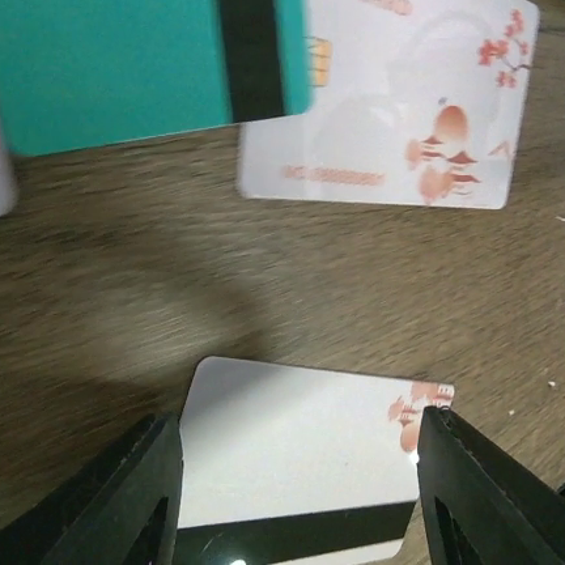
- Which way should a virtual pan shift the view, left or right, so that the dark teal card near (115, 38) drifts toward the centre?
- left
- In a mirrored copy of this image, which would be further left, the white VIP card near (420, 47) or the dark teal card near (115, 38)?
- the white VIP card
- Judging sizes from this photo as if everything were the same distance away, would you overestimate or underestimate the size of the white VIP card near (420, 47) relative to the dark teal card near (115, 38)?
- underestimate
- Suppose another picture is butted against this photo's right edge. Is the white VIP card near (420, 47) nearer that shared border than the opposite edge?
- yes
